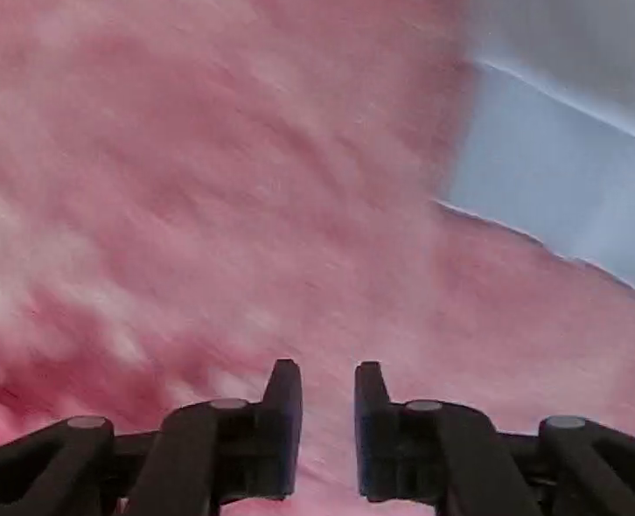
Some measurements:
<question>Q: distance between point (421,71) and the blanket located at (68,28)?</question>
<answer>They're about 12.1 centimetres apart.</answer>
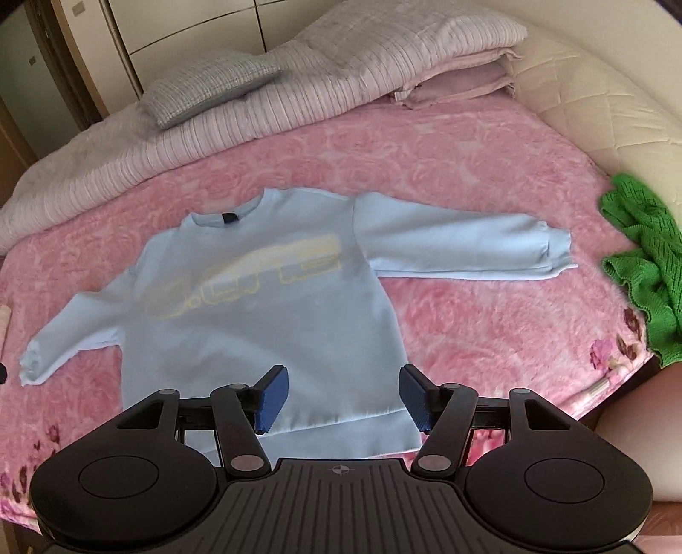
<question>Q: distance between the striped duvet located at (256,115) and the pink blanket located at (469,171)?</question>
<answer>They're about 52.3 centimetres apart.</answer>
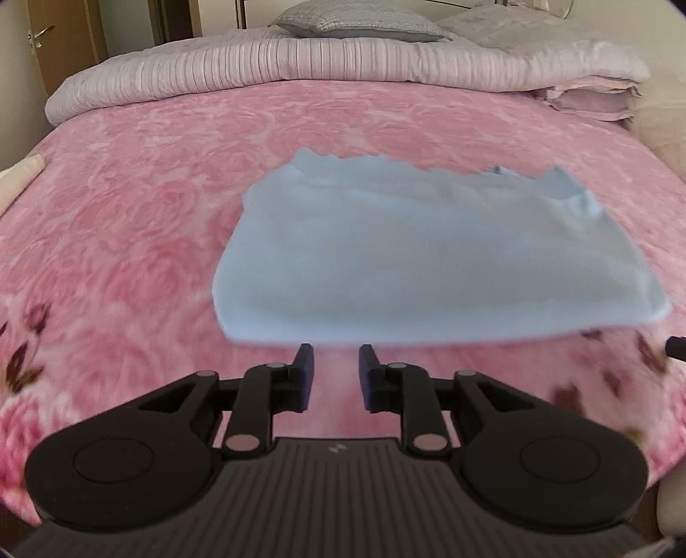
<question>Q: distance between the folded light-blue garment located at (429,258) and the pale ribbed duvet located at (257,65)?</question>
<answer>They're about 63.0 centimetres apart.</answer>
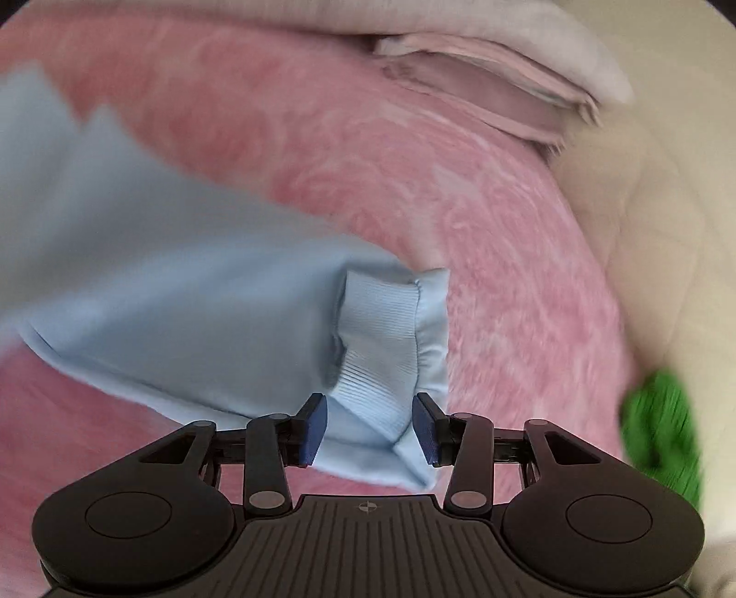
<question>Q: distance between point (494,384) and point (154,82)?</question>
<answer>They're about 33.9 centimetres apart.</answer>
